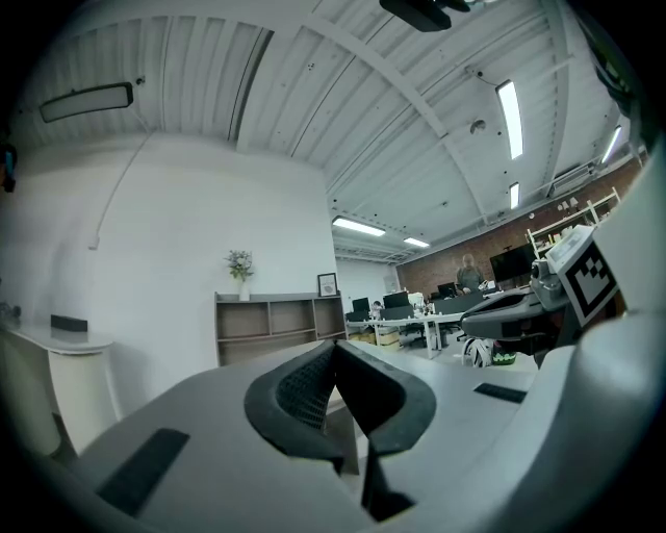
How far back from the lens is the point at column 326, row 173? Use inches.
82.1 inches
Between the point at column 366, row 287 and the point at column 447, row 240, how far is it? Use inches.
127.4 inches
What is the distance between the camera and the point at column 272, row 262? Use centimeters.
118.9 centimeters
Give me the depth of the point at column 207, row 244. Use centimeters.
95.1 centimeters
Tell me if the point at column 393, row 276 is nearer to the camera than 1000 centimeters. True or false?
true
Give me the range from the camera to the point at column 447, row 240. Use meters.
4.643 meters
